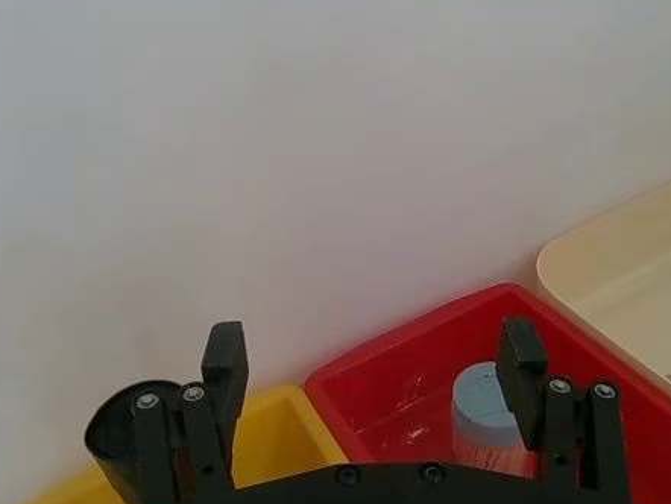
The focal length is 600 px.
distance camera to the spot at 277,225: 0.362 metres.
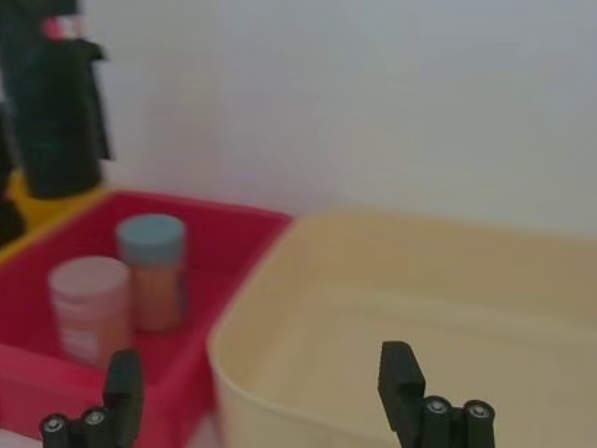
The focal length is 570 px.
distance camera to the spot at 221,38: 0.479 metres.
